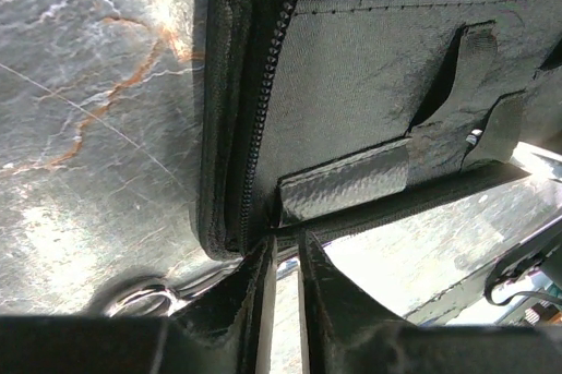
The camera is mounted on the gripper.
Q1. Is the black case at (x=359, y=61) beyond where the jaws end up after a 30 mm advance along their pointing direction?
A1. no

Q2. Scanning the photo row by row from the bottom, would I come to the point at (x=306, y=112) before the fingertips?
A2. No.

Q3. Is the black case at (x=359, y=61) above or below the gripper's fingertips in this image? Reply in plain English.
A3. In the image, the black case at (x=359, y=61) is above the gripper's fingertips.

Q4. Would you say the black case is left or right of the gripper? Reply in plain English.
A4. The answer is right.

